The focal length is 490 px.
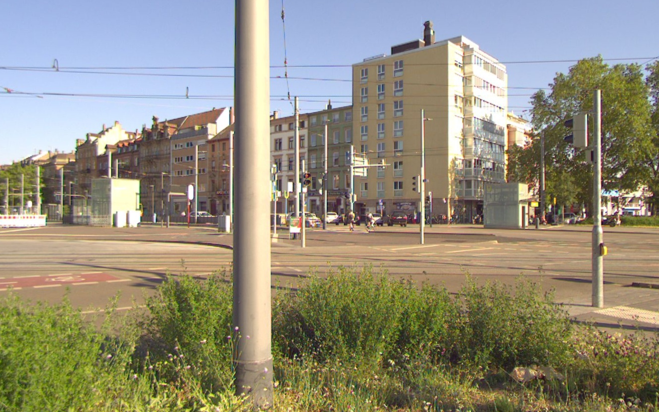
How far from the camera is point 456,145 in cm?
6605

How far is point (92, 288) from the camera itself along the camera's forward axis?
30.1 feet

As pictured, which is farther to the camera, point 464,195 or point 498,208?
point 464,195

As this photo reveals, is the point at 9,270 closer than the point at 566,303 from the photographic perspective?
No

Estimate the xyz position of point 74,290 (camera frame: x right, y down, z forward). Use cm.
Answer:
(-468, 149, 887)

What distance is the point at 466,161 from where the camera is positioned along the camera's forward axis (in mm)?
69185

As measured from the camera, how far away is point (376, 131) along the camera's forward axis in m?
70.8

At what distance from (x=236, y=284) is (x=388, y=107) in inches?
2431

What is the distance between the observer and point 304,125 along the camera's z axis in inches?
3128

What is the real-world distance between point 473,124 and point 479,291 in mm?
60813

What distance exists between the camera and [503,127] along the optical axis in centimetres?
7853

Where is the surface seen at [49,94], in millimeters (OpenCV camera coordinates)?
(-11101, -4254, 19111)

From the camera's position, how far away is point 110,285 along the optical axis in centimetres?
946

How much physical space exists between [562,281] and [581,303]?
2630 mm

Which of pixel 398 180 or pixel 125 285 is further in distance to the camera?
pixel 398 180

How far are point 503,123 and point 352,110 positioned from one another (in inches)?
986

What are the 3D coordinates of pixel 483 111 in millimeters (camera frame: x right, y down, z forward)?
(21729, -12838, 69290)

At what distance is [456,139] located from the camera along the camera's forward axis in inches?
2601

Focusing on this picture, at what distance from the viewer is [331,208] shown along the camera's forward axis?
75403 mm

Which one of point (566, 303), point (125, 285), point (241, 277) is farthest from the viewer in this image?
point (241, 277)

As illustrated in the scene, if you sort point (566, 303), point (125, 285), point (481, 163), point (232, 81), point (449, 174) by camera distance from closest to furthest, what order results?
1. point (232, 81)
2. point (566, 303)
3. point (125, 285)
4. point (449, 174)
5. point (481, 163)

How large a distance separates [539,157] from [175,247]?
210 ft

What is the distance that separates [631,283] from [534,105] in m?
60.5
